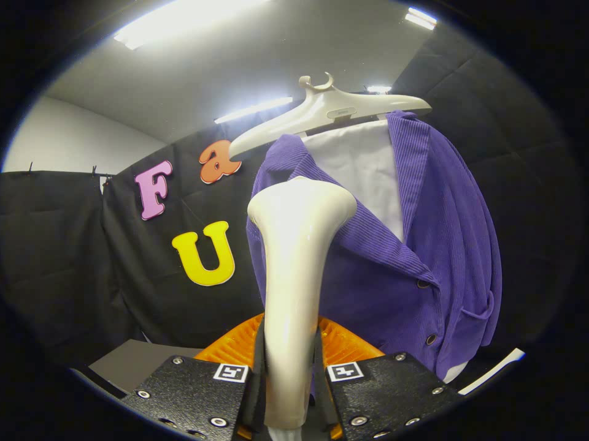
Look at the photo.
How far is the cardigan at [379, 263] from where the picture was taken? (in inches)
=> The cardigan at [379, 263] sits about 7.9 inches away.
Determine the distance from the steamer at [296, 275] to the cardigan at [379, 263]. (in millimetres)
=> Roughly 128 millimetres in a straight line.
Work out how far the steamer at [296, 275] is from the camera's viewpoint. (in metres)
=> The camera is 0.112 metres from the steamer at [296, 275].
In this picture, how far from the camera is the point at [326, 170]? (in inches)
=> 9.7 inches from the camera.
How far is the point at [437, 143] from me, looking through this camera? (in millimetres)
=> It's 197 millimetres away.
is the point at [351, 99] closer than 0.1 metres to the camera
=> no
